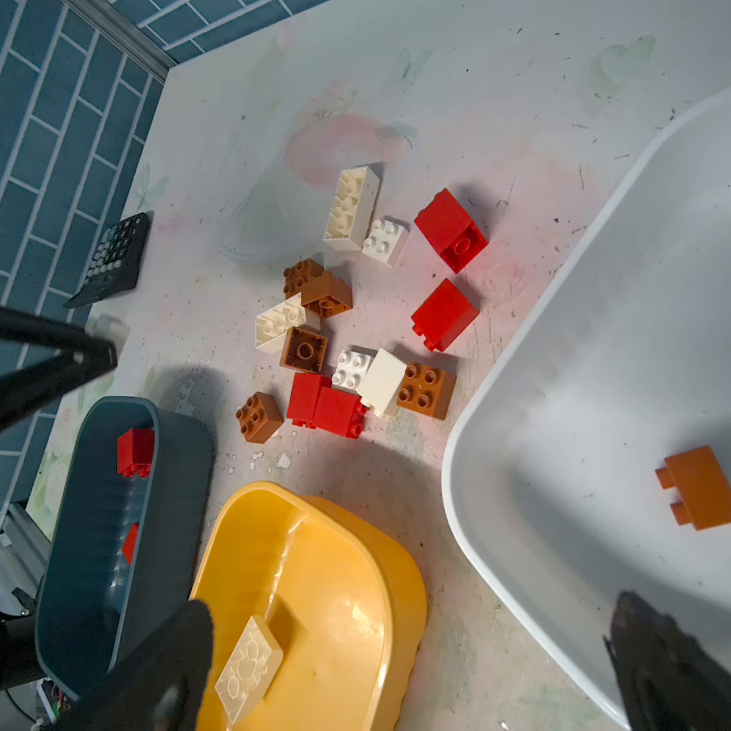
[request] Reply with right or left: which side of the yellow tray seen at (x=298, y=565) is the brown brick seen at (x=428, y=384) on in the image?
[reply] right
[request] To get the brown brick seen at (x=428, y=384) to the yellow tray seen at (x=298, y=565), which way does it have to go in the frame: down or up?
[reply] down
